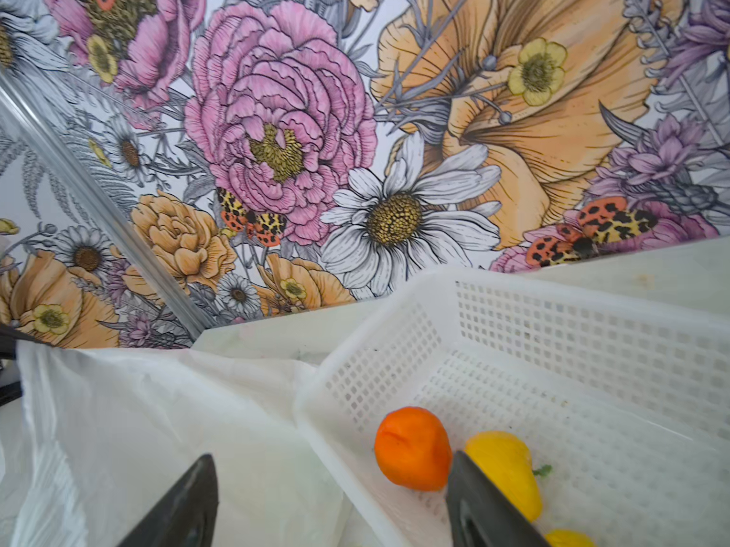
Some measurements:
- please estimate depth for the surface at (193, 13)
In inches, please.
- 18.1in.
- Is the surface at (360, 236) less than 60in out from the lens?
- Yes.
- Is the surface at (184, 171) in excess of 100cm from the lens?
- No.
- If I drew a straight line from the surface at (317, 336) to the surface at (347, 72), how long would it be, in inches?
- 16.2in.
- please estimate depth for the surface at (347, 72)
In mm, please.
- 456mm.
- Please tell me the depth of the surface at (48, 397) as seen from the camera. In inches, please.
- 8.1in.
